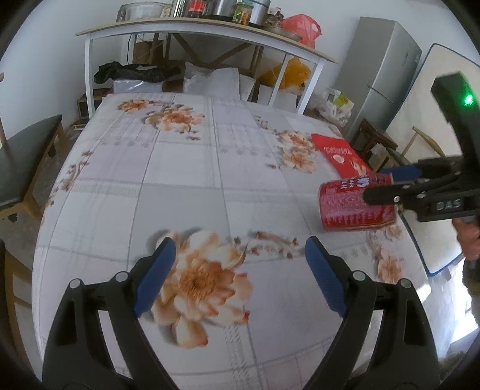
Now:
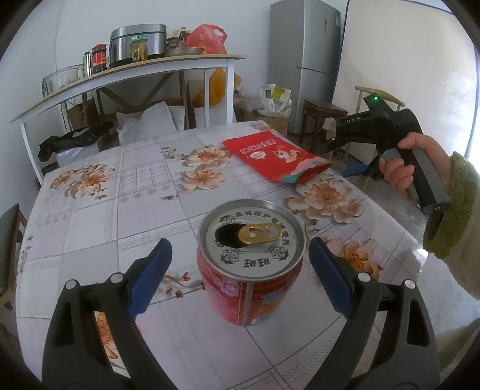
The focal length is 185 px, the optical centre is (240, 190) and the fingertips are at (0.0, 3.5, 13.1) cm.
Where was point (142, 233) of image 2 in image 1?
[250, 190]
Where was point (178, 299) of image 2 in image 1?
[289, 260]
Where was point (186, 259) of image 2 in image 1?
[293, 226]
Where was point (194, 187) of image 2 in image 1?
[293, 165]
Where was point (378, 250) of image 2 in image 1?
[406, 268]
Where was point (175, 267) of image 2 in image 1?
[286, 232]
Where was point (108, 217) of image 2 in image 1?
[207, 162]
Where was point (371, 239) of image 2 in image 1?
[403, 259]
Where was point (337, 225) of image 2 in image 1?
[387, 240]
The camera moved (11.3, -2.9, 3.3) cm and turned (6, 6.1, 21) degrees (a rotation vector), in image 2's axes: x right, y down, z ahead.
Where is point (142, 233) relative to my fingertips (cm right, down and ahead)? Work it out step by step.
Match in image 1: (250, 190)
Lens distortion: too large to triangulate
Estimated depth ≈ 20.1 cm
Right of the camera ≈ -12.2 cm
Down from the camera ≈ 5.3 cm
From the fingertips = (right, down, depth) - fingertips = (-12.2, 5.3, 20.1) - (0.0, 3.5, 13.1) = (-12.2, 1.8, 7.0) cm
Between the fingers? no
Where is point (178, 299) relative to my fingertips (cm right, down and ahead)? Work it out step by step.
Match in image 1: (289, 260)
Lens distortion: too large to triangulate
Estimated depth ≈ 14.0 cm
Right of the camera ≈ -5.7 cm
Down from the camera ≈ 9.9 cm
From the fingertips = (right, down, depth) - fingertips = (-5.7, 9.9, 14.0) - (0.0, 3.5, 13.1) = (-5.7, 6.4, 0.9) cm
Between the fingers? no
